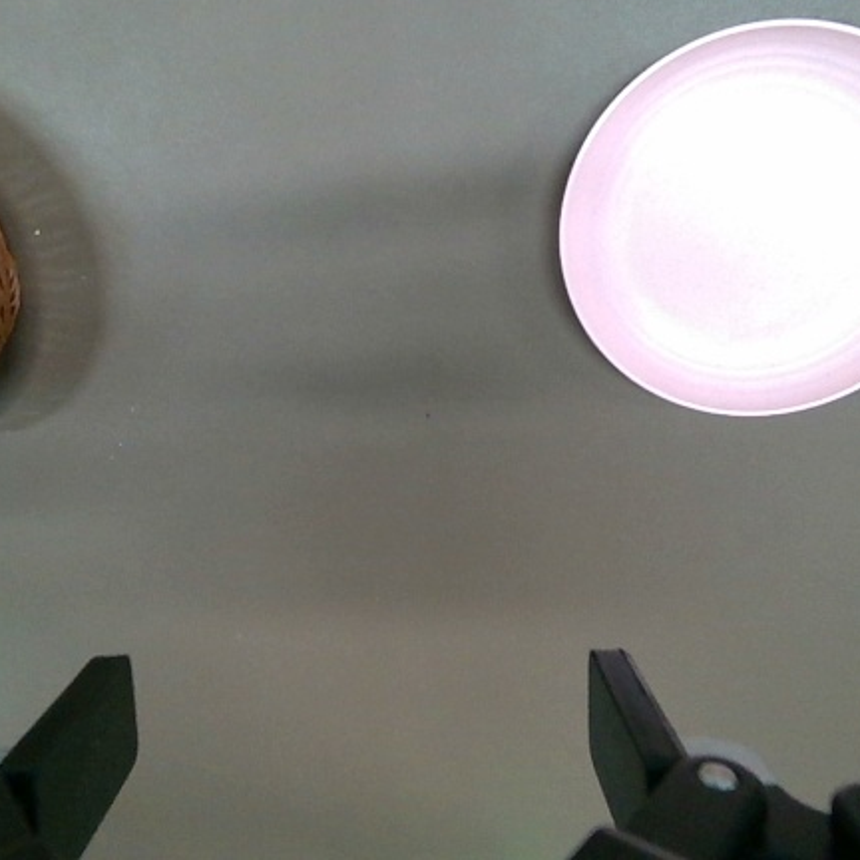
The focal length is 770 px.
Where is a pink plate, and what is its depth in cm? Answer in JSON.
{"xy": [771, 215], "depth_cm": 39.6}
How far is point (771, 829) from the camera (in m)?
0.097
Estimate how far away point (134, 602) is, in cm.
60.8
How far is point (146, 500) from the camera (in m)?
0.569
